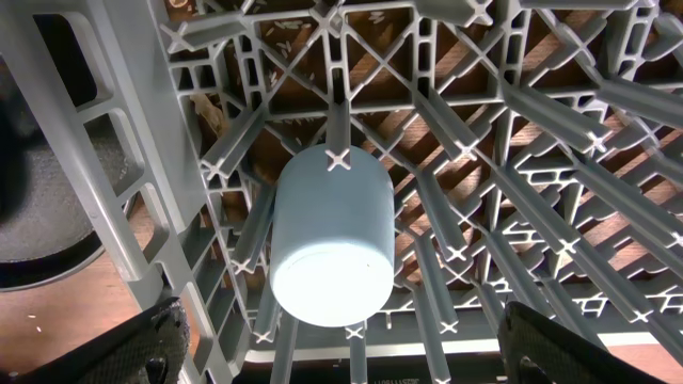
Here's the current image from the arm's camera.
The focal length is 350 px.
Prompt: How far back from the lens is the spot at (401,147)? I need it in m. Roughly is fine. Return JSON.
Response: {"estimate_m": 0.23}

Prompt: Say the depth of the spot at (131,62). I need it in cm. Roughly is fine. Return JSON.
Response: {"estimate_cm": 17}

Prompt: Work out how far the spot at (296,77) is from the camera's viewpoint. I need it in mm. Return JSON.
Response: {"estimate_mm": 193}

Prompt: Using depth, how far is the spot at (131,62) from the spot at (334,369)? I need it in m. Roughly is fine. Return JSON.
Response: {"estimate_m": 0.32}

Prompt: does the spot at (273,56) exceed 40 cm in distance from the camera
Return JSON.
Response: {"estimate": false}

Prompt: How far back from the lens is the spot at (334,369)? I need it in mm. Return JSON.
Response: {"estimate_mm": 349}

